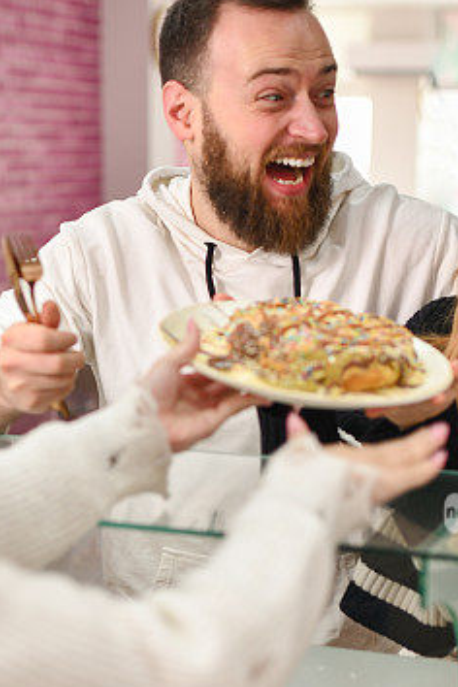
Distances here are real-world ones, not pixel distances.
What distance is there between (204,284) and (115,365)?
0.20 meters

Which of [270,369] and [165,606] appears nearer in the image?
[165,606]

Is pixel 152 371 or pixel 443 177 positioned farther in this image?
pixel 443 177

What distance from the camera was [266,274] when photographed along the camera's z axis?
81.2 inches

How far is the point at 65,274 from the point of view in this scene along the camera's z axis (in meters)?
2.06

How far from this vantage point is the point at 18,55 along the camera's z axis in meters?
5.65

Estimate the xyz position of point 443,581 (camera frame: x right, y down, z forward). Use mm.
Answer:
(201, 222, 1202)

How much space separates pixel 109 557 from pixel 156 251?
0.88 m

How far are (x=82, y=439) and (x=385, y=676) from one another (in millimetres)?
462

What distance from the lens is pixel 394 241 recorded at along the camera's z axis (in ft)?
6.76

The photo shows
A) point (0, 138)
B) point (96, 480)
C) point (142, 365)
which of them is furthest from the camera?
point (0, 138)

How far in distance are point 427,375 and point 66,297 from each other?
0.96m

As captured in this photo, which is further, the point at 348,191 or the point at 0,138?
the point at 0,138

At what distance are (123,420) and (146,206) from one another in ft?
3.55

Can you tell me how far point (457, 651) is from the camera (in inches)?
50.0

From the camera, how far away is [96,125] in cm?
629

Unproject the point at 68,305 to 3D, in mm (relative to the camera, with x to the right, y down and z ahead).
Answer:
(-248, -57, 2043)

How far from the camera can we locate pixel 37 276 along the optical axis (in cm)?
141

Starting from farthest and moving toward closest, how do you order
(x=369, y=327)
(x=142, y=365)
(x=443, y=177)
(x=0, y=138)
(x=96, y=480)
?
(x=443, y=177) > (x=0, y=138) > (x=142, y=365) > (x=369, y=327) > (x=96, y=480)

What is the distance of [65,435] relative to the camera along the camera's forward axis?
108 cm

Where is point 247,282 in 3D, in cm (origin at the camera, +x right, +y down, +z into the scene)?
(3, -9, 207)

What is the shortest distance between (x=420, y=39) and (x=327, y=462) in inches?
356

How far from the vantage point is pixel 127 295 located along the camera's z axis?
207 cm
